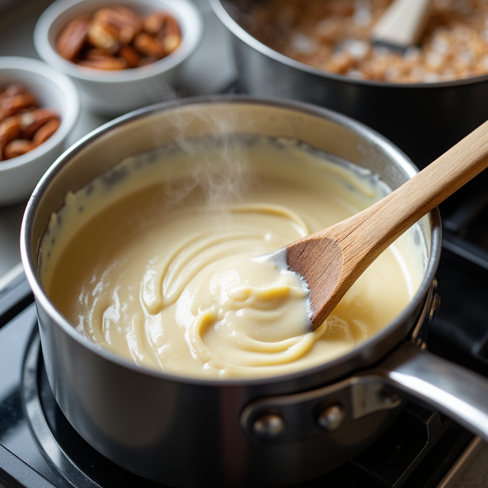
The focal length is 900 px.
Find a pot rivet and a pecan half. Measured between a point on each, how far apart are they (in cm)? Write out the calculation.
Pot rivet: pixel (268, 425), depth ≈ 33.4 cm
Pecan half: pixel (105, 63), depth ≈ 54.7 cm
Offset across the image ≈ 20.1 cm
Depth offset = 54.7 − 33.4 = 21.3 cm
Distance = √(offset across the image² + depth offset²) = √(20.1² + 21.3²) = 29.3 cm
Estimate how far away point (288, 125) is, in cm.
45.9
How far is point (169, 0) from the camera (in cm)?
58.9
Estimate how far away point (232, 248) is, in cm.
45.4
